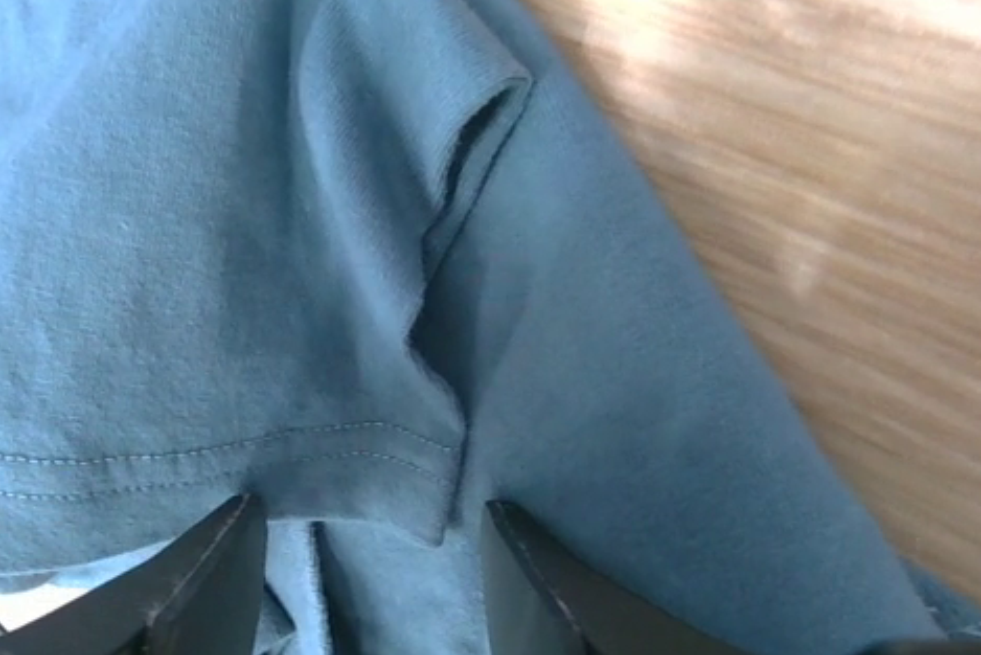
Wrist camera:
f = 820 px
lateral correction for the shirt at (130, 233) = left
forward reach from the jaw tips to the shirt at (130, 233) = 2 cm
